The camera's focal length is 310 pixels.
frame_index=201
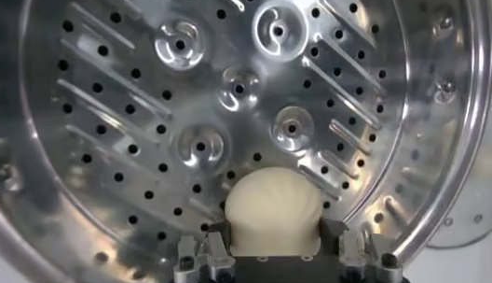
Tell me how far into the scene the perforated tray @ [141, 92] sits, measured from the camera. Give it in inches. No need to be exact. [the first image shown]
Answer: 9
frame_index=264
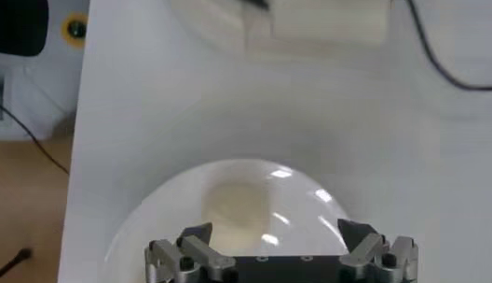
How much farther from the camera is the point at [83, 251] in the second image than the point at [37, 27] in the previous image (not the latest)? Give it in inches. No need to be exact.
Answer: 6
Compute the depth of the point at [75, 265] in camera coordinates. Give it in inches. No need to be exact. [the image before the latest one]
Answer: 7
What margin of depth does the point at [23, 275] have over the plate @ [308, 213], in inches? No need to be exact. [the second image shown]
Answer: 25
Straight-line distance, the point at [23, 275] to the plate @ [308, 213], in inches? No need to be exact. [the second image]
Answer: 43
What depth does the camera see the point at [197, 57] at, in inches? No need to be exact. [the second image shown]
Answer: 15
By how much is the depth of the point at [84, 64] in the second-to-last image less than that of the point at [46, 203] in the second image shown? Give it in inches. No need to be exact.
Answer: 32
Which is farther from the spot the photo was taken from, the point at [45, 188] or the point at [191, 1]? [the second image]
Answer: point at [45, 188]
